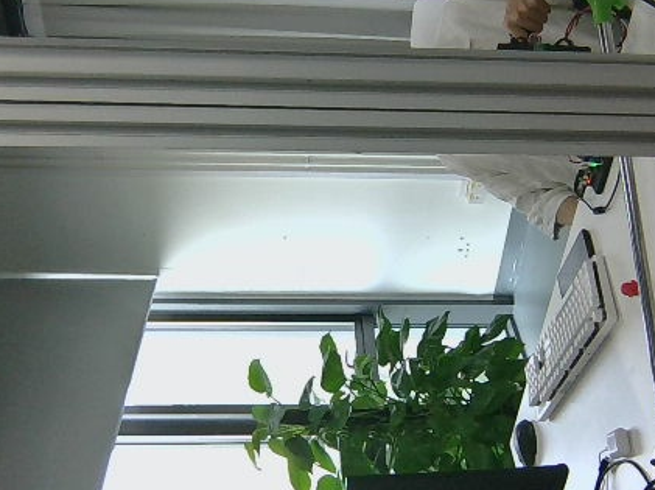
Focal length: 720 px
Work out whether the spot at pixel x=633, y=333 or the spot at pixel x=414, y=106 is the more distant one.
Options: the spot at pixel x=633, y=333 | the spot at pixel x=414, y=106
the spot at pixel x=633, y=333
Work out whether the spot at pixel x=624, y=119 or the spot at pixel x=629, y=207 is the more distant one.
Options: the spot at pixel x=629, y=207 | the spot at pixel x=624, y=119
the spot at pixel x=629, y=207
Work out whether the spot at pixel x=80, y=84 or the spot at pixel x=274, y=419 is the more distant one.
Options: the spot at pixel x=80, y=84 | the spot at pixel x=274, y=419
the spot at pixel x=274, y=419
